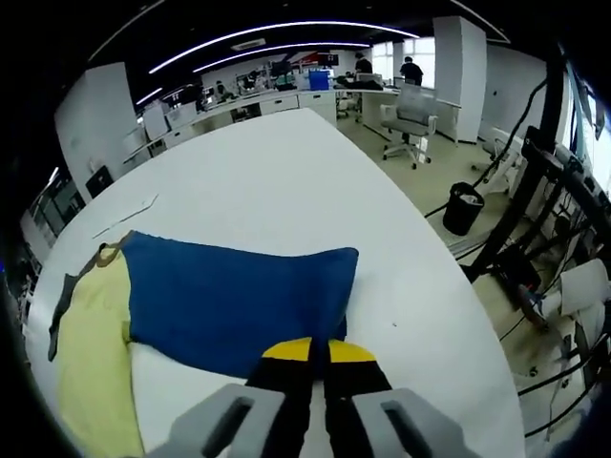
### Estimate how far from the lens pixel x=326, y=351 is. In meters, please. Roughly is fine. Leave out the unit.
0.10

### Estimate how far from the lens pixel x=421, y=148 is. In meters, please. Roughly is fine. Leave out the unit.
2.02

### Estimate how far from the lens pixel x=183, y=243 is. In meters, please. Roughly is fine. Leave out the unit.
0.23

### Estimate how far from the lens pixel x=356, y=227 is. In meters, please. Roughly is fine. Leave out the unit.
0.23

### Estimate how far from the lens pixel x=164, y=223 is. In meters, please. Roughly is fine. Leave out the unit.
0.28

### Estimate how far from the lens pixel x=305, y=240 is. In meters, please. Roughly is fine. Leave out the unit.
0.22

